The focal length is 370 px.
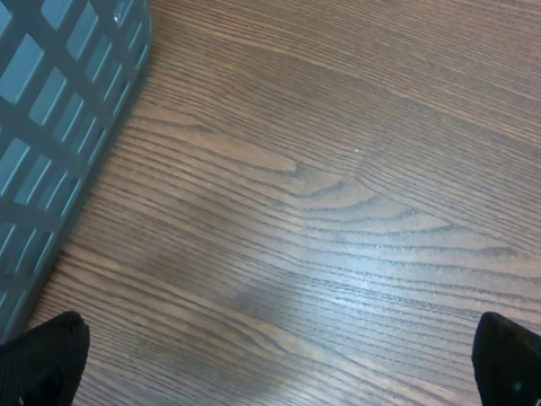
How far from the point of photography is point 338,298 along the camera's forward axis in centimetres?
27.1

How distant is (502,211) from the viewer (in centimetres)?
29.1

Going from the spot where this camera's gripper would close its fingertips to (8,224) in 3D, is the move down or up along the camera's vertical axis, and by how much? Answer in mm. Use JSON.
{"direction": "up", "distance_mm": 24}

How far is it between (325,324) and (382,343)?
0.146ft

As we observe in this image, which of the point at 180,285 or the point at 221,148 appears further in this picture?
the point at 221,148

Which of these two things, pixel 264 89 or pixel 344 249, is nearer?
pixel 344 249

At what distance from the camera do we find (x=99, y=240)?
0.271 metres

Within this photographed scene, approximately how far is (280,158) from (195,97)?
8.6cm

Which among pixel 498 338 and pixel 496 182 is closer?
pixel 498 338

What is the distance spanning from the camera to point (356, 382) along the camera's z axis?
0.259 metres

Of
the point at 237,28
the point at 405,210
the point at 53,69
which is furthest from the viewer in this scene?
the point at 237,28

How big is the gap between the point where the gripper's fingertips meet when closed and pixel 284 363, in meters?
0.183

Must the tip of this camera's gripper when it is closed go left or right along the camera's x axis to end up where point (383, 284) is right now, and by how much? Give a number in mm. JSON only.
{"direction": "right", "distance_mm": 85}

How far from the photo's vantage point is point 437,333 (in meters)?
0.269

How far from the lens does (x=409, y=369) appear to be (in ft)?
0.861

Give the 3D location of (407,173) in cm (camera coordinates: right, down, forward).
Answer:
(11.1, -2.4, 29.4)

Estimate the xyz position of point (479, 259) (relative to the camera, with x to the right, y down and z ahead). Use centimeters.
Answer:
(16.3, 4.4, 28.2)

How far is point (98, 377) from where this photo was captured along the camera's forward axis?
0.252 meters

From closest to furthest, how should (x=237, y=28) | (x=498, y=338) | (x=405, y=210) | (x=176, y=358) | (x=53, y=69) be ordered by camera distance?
(x=498, y=338)
(x=53, y=69)
(x=176, y=358)
(x=405, y=210)
(x=237, y=28)

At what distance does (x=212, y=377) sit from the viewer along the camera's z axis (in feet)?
0.838

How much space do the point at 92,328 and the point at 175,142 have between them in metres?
0.149

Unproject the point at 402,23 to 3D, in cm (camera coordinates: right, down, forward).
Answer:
(11.8, -16.0, 32.4)

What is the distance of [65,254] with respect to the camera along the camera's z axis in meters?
0.268

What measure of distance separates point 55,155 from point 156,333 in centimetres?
13.9

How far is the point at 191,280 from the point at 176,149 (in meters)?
0.102

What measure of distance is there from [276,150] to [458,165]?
14.9 cm

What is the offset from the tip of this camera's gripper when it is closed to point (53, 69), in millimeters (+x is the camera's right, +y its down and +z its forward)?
(-97, -94, 68)
